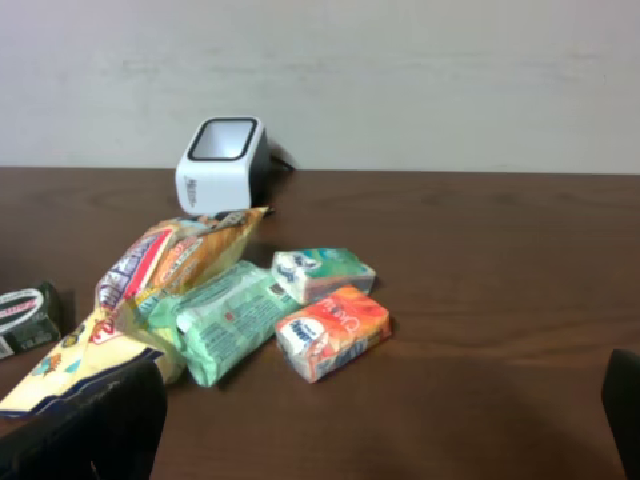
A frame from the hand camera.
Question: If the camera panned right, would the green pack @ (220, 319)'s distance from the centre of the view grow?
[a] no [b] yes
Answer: b

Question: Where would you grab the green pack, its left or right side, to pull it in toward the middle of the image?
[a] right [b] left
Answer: a

